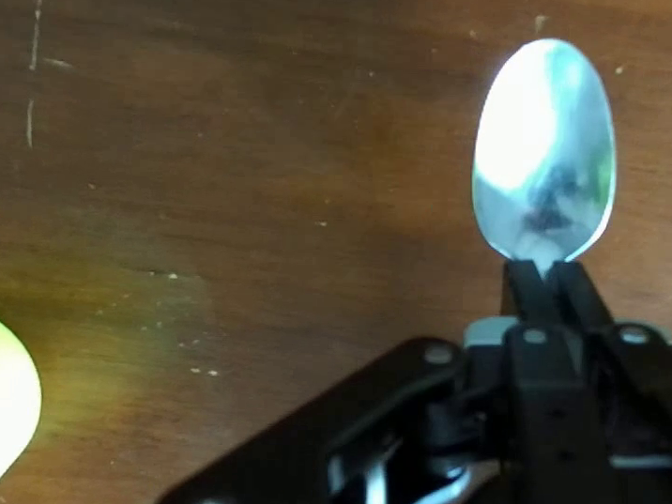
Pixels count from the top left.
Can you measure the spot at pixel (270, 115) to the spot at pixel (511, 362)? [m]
0.116

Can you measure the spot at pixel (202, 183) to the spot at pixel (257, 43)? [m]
0.044

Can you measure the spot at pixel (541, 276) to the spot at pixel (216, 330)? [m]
0.108

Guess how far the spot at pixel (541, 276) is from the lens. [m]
0.154

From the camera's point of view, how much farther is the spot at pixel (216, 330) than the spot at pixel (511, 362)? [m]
0.103

